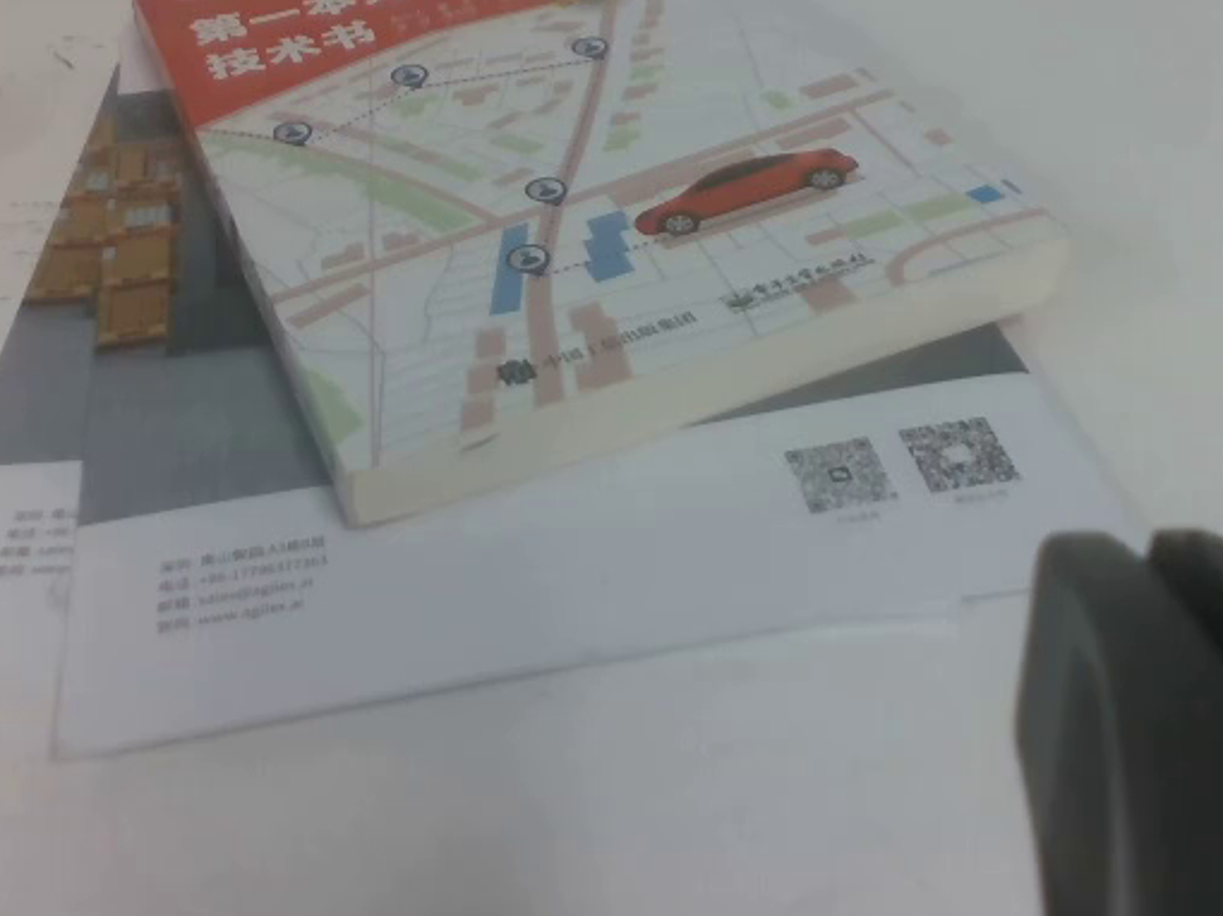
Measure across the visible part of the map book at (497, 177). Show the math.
Physical size ≈ 18.0 cm
Edges: (243, 263), (862, 56)
Size in pixels = √((862 - 243)² + (263 - 56)²) = 653 px
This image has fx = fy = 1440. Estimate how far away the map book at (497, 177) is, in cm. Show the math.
Distance = focal length × physical size / size in pixels = 1440 × 18.0 / 653 = 39.7 cm
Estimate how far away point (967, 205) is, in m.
0.348
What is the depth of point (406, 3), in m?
0.446
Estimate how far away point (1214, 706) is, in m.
0.084
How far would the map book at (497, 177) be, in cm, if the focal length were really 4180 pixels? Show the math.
Distance = focal length × physical size / size in pixels = 4180 × 18.0 / 653 = 115.2 cm
